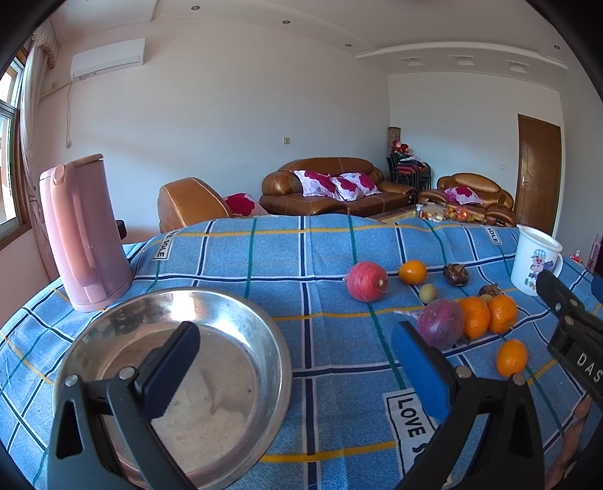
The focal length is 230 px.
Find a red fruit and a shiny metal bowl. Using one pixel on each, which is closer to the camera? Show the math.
Red fruit: pixel (367, 278), depth ≈ 25.4 cm
Shiny metal bowl: pixel (227, 411), depth ≈ 14.7 cm
Comparison: 14.7 < 25.4
Closer: shiny metal bowl
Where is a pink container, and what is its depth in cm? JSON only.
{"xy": [107, 266], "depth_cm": 26.5}
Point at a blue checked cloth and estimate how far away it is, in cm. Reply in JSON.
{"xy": [340, 436], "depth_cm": 12.3}
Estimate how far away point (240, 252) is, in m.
0.341
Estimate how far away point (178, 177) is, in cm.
202.5
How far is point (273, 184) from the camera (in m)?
2.457
